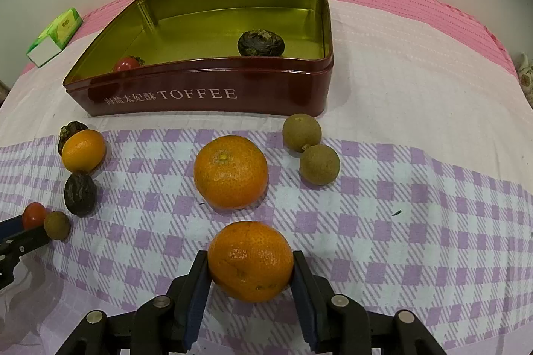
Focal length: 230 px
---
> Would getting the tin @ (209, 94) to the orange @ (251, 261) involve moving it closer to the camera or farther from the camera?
closer
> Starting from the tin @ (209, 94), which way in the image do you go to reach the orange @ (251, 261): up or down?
down
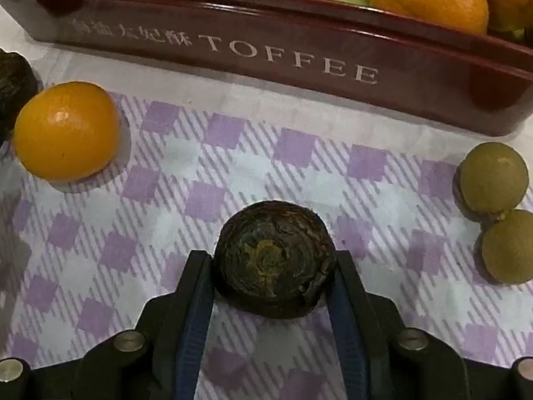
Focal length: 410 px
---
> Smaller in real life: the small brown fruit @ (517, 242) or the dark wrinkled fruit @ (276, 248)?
small brown fruit
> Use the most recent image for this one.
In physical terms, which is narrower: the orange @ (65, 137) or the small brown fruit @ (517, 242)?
small brown fruit
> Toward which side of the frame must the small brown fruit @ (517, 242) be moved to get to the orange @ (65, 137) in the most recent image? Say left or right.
left
